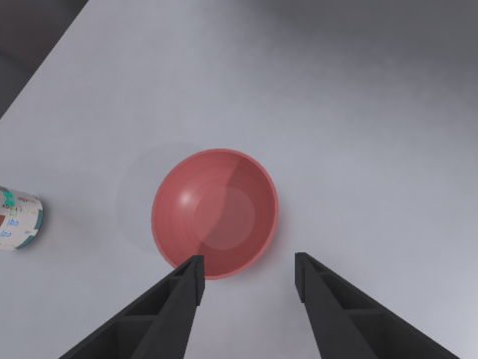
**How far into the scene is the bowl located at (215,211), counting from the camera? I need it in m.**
I'd estimate 0.283 m.

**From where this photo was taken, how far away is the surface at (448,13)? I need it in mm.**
That's 295 mm.

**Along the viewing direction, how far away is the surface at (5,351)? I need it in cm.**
Estimated at 29.3 cm.

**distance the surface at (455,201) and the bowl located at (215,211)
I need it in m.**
They're about 0.216 m apart.

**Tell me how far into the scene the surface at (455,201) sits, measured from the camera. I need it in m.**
The depth is 0.237 m.

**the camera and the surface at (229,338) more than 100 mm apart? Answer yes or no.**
yes

